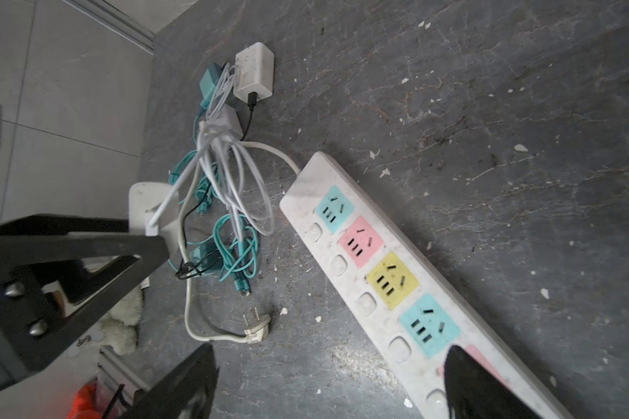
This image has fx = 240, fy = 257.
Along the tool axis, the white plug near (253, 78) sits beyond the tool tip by 0.31 m.
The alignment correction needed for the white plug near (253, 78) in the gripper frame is 0.11 m to the left and 0.10 m up.
